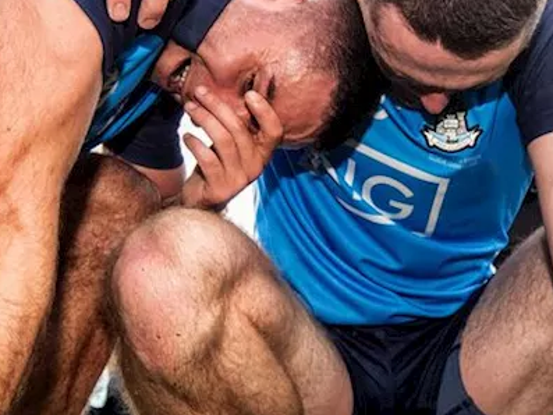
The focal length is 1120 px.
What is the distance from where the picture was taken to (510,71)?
2.97 meters

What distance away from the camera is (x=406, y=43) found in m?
2.64

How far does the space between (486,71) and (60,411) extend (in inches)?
52.4

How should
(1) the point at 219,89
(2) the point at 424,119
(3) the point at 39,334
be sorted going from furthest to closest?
(2) the point at 424,119 > (1) the point at 219,89 > (3) the point at 39,334

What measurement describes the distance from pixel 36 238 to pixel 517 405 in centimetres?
183

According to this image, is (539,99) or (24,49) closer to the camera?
(24,49)

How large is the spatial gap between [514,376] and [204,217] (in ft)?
3.27

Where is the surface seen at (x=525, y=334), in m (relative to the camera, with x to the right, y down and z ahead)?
(0.68, 0.34, 3.06)

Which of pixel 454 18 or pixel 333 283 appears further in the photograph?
pixel 333 283

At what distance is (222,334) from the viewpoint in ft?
8.91

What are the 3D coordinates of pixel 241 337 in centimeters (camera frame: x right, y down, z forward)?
(-9, 32, 276)

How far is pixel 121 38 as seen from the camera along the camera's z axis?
6.80 ft

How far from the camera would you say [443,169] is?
3.18 m

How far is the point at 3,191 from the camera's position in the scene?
1.79m

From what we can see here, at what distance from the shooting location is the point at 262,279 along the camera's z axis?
2.86m

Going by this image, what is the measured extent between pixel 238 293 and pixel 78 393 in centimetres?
48

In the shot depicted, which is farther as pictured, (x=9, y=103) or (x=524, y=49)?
(x=524, y=49)

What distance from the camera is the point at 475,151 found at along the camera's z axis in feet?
10.4

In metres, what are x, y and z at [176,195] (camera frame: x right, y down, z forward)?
(-0.29, -0.03, 3.25)

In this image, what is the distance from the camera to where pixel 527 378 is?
10.2ft

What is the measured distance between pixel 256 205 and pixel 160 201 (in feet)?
2.58

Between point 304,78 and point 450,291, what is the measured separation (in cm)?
115

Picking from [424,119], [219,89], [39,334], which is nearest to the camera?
[39,334]
